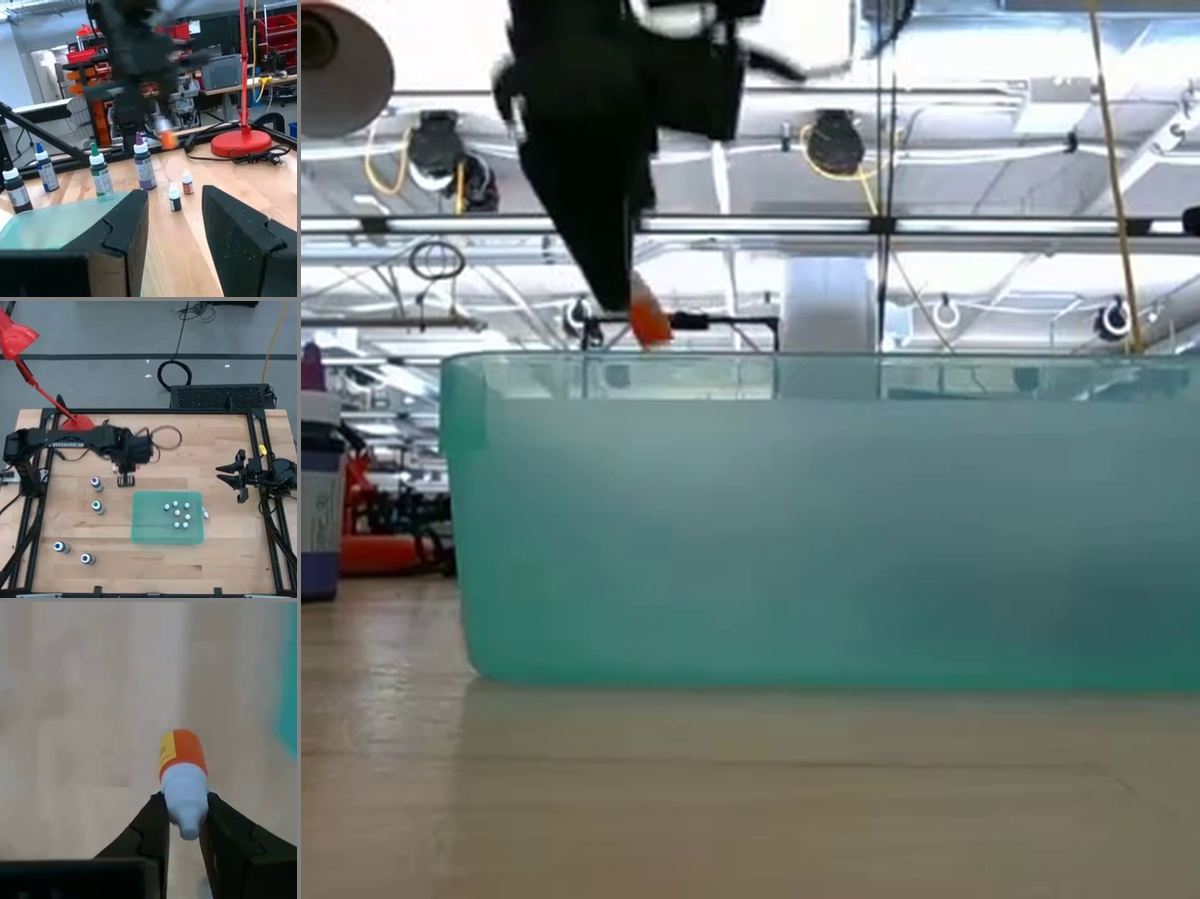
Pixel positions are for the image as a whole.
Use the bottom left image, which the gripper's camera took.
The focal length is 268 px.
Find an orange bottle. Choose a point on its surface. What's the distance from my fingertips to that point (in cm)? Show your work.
Where the fingertips would meet: at (180, 800), depth ≈ 11.0 cm
Orange bottle: at (181, 767), depth ≈ 10.0 cm
Forward = object depth - fingertip depth = 10.0 - 11.0 = -1.0 cm
Right of the fingertips ≈ -0.1 cm
Down from the fingertips ≈ -1.4 cm
Total distance = √(forward² + right² + down²) = √((-1.0)² + (-0.1)² + (-1.4)²) = 1.7 cm
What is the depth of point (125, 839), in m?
0.067
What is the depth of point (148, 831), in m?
0.071
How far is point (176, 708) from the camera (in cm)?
24.7
